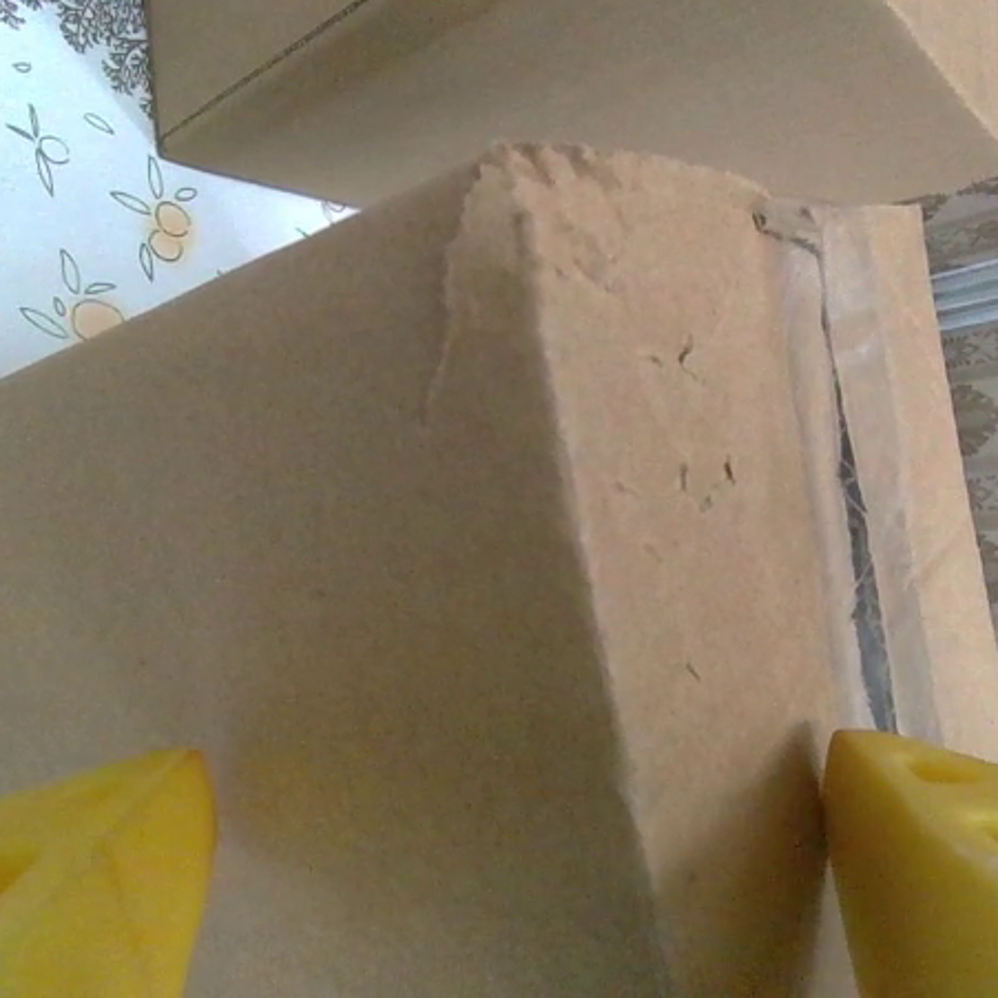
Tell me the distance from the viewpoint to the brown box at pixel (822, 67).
19.9 centimetres.
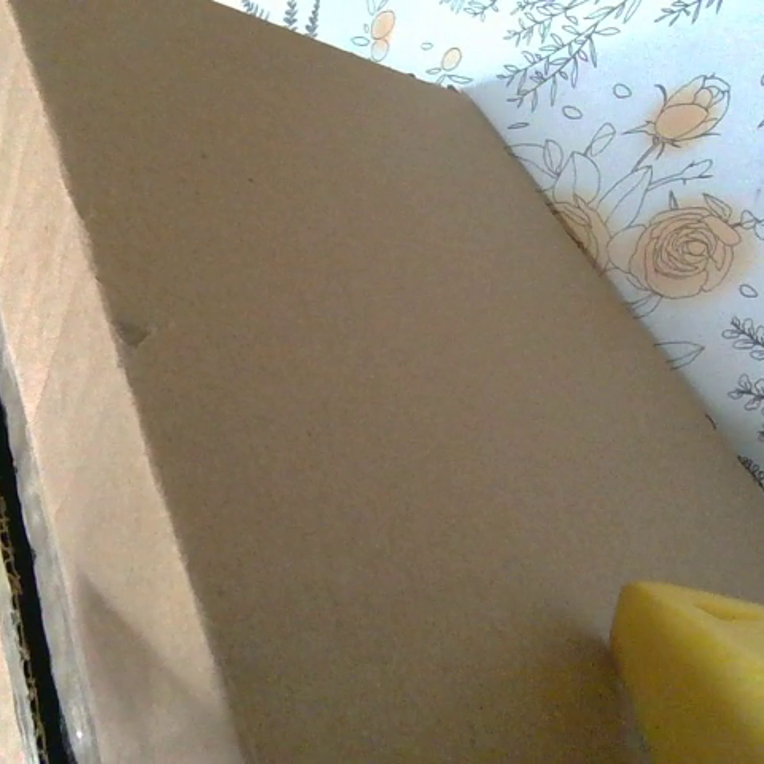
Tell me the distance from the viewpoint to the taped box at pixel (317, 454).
8.6 centimetres.
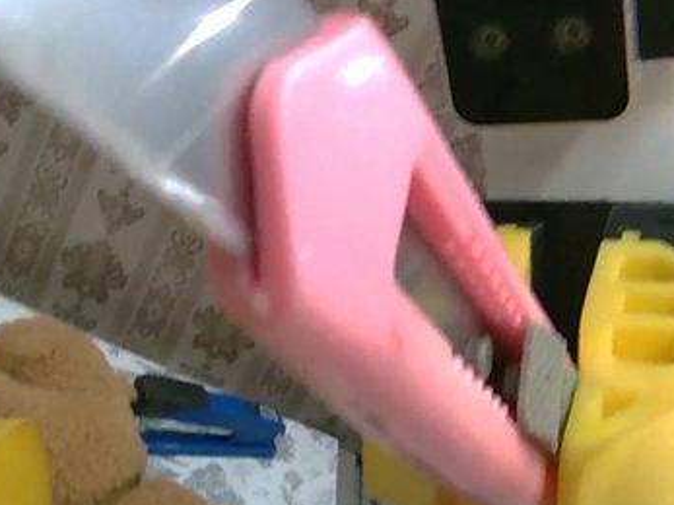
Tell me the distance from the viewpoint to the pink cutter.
4.8 centimetres.
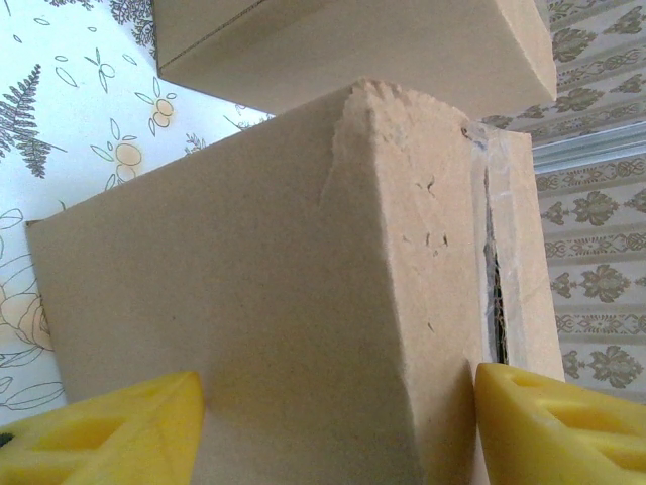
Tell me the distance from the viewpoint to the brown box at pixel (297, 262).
7.7 centimetres.
